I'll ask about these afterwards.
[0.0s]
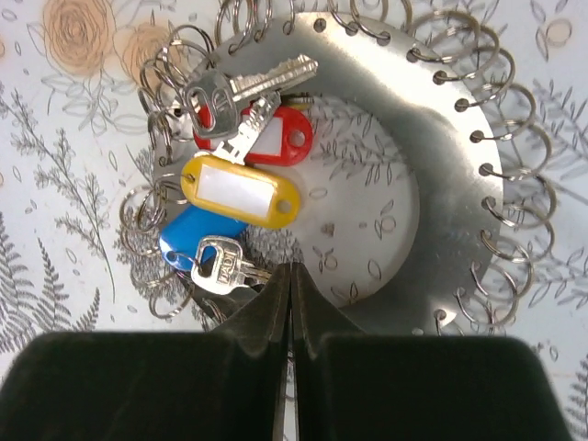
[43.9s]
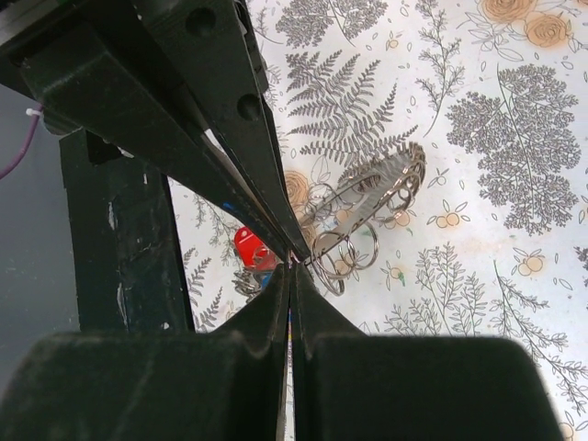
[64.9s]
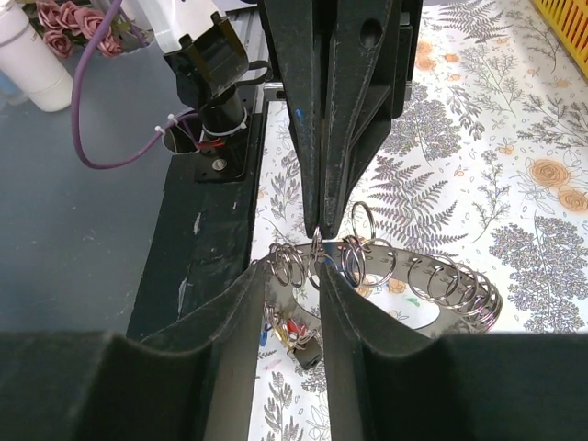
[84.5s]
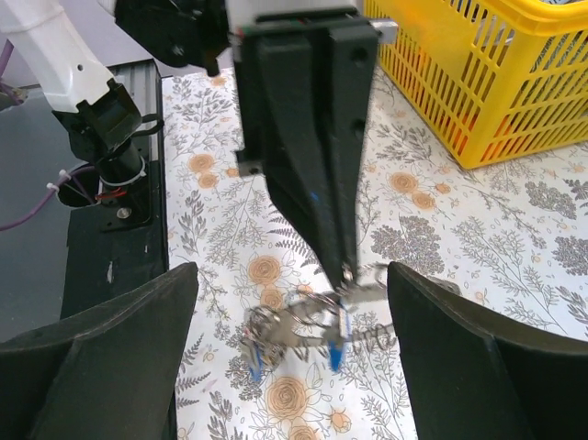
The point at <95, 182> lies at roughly 54.0 cm from the camera.
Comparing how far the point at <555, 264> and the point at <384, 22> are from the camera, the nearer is the point at <384, 22>.
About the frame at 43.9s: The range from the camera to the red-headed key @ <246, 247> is 31.3 cm.
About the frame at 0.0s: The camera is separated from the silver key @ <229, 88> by 13.3 cm.
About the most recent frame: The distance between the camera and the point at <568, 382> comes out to 5.0 cm.
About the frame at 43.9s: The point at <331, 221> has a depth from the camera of 29.5 cm.
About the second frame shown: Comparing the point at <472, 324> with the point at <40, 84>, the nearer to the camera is the point at <40, 84>.
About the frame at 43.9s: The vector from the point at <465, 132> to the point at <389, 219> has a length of 8.9 cm.
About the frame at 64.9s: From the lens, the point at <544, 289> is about 33.4 cm away.
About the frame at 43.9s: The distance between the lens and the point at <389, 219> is 28.4 cm.
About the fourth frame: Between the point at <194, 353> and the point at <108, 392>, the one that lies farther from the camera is the point at <194, 353>.
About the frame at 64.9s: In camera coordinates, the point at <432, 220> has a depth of 39.1 cm.
